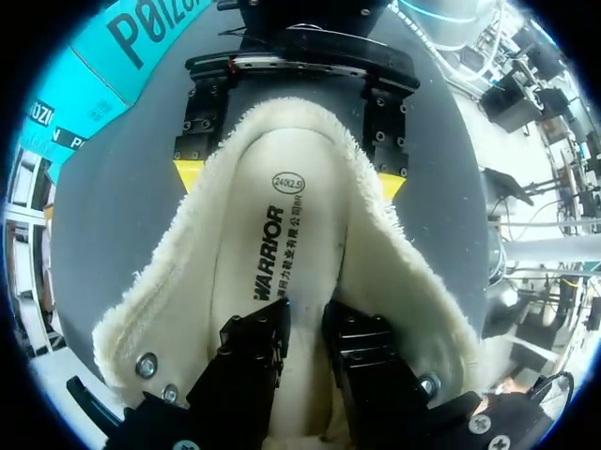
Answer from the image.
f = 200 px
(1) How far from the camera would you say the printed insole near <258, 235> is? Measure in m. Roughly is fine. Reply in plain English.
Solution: Close to 0.10 m.
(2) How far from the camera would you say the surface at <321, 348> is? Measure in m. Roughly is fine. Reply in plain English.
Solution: Close to 0.10 m.
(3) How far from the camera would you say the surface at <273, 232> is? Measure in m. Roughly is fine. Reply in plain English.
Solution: Close to 0.10 m.
